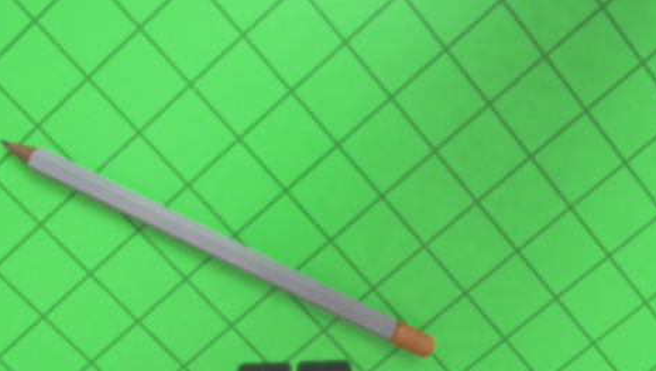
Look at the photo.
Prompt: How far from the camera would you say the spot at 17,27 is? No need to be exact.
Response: 15 centimetres.

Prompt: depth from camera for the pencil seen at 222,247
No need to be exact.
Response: 15 centimetres.

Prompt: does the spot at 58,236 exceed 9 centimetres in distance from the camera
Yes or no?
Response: Yes.

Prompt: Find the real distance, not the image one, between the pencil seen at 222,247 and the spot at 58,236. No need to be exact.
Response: 5 centimetres.

